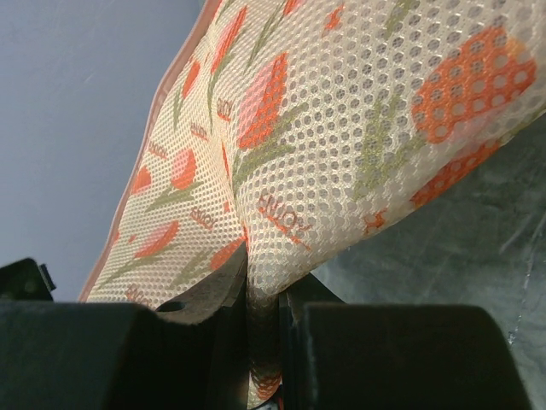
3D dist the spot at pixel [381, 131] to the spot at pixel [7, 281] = 26.5 cm
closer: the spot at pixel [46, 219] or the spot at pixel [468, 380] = The spot at pixel [468, 380]
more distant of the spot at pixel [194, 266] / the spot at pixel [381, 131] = The spot at pixel [194, 266]
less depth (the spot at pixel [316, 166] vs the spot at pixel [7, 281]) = The spot at pixel [316, 166]
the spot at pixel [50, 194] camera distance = 52.8 cm
